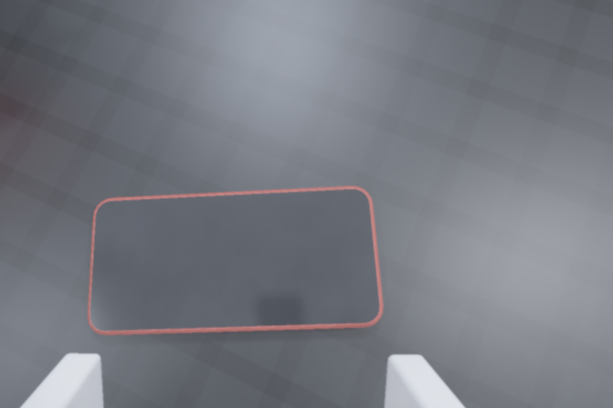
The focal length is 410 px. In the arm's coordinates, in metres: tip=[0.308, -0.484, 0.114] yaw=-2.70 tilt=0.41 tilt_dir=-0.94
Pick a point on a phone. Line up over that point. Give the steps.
Phone: at (235, 262)
Spot straight below the gripper: (262, 348)
Offset right in the picture: about -0.014 m
Offset up in the picture: about 0.043 m
Picture right, in the arm's axes = (cos(yaw), sin(yaw)) = (cos(-2.70), sin(-2.70)) = (-0.904, -0.427)
Picture up, in the arm's axes = (-sin(yaw), cos(yaw)) = (0.427, -0.904)
Move = offset right * picture right + offset up * picture up = -0.014 * (-0.904, -0.427) + 0.043 * (0.427, -0.904) = (0.031, -0.033) m
Target = tip + move = (0.308, -0.484) + (0.031, -0.033) = (0.339, -0.517) m
Length of the move = sqrt(0.031^2 + (-0.033)^2) = 0.045 m
Lined up before the move (within 0.02 m)? 0.045 >= 0.02, so no
